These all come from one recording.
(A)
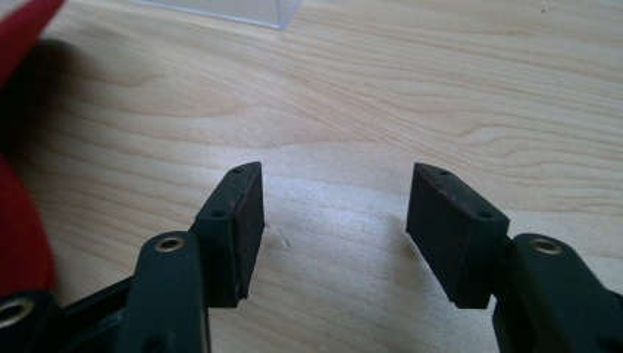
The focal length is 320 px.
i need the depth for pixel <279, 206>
Roughly 4.8 in.
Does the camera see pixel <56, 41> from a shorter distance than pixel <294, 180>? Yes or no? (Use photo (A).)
No.
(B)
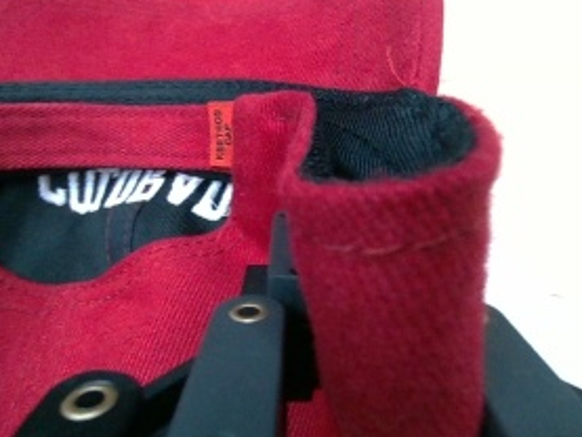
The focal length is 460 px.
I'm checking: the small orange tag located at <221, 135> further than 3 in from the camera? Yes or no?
Yes.
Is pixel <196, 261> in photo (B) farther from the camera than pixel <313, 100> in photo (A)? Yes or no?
No.
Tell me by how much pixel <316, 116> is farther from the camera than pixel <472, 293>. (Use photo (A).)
Roughly 2.7 in.
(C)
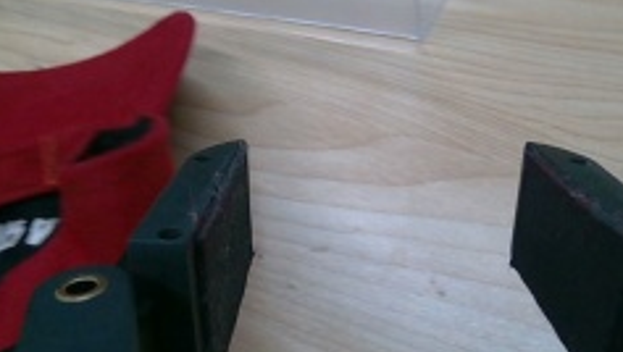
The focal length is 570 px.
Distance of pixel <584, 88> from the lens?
Roughly 8.3 in.
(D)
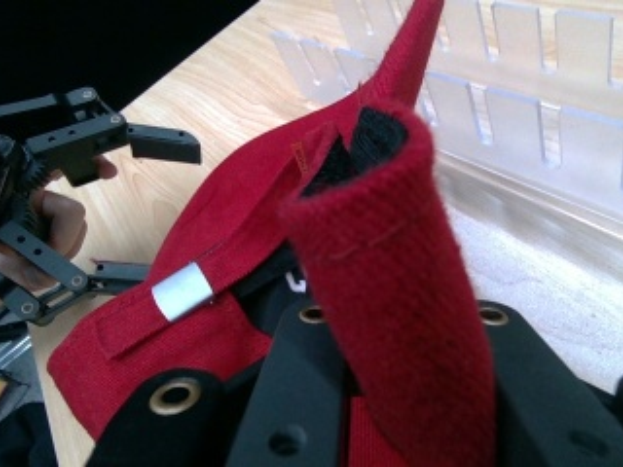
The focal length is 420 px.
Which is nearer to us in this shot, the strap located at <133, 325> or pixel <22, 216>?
The strap located at <133, 325>.
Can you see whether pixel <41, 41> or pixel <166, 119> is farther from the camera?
Pixel <41, 41>.
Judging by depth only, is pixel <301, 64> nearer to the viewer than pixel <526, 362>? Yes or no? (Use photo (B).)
No.
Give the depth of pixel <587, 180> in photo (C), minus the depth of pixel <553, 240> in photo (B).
-1.3 in.
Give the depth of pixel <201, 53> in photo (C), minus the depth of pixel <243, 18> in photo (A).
3.9 in.
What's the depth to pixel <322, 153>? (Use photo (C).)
Roughly 8.7 in.
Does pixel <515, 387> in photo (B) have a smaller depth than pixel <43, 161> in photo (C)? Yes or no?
Yes.
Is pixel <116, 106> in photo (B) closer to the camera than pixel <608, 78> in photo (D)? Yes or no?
Yes.
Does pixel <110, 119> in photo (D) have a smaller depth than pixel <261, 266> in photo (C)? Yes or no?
No.
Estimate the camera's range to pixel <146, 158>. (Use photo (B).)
Roughly 5.1 in.
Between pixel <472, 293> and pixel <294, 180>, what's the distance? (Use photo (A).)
Roughly 2.9 in.
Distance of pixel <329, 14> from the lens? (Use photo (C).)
Roughly 10.2 in.
